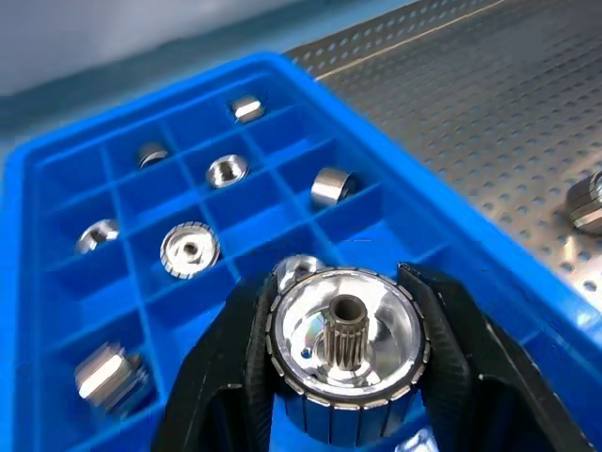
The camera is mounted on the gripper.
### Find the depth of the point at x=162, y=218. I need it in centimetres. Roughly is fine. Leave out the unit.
23

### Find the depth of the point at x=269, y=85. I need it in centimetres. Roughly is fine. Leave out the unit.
31

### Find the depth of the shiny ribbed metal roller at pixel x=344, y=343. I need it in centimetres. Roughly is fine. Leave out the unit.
7

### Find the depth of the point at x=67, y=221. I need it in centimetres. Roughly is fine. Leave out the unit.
25

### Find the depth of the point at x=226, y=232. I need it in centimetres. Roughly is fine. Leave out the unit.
26

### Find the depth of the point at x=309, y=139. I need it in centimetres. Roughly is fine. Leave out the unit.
29

